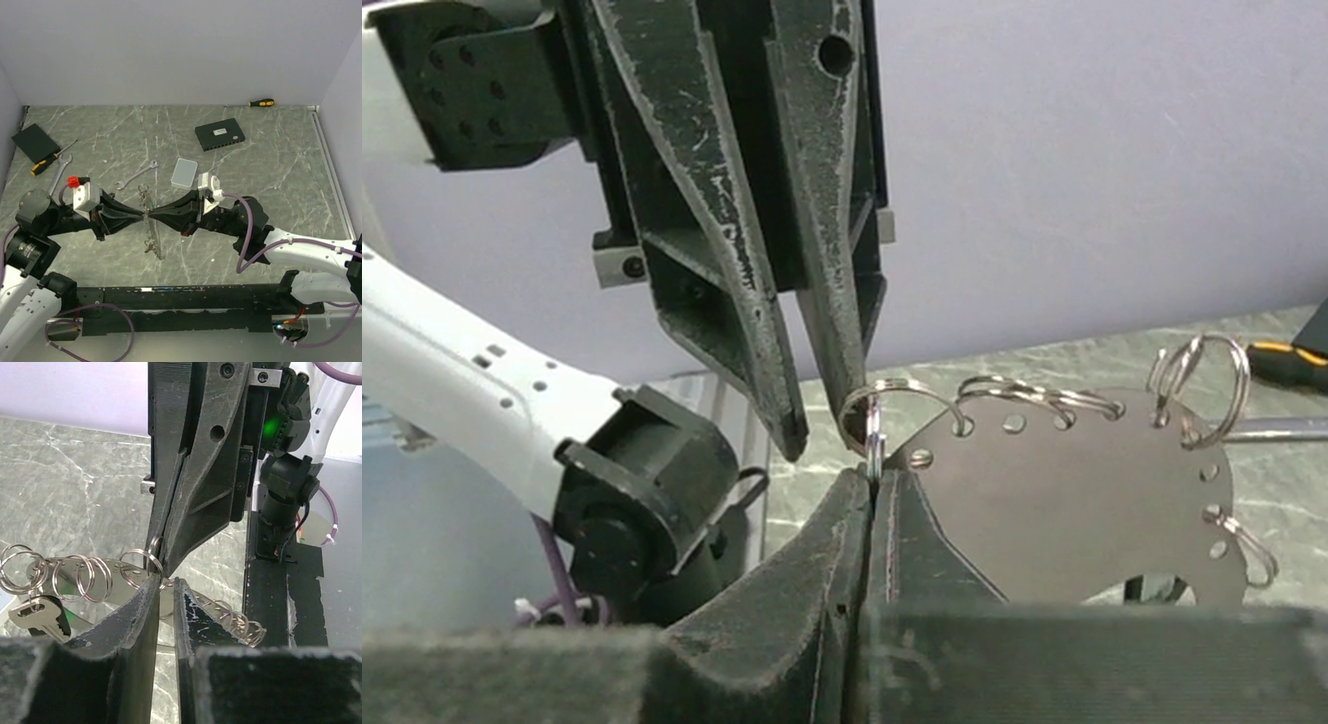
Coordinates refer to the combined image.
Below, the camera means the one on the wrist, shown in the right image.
Check if the point at <773, 507> is closer to camera than the point at <1300, 209>. Return a boolean.

True

Check if the point at <430, 56> is closer to camera than the point at <425, 564>. Return a boolean.

True

Check if the point at <380, 430> is closer to camera than the point at <1289, 519>. Return a boolean.

False

What is the distance between the camera and the point at <434, 473>?

That's 69.0 centimeters.

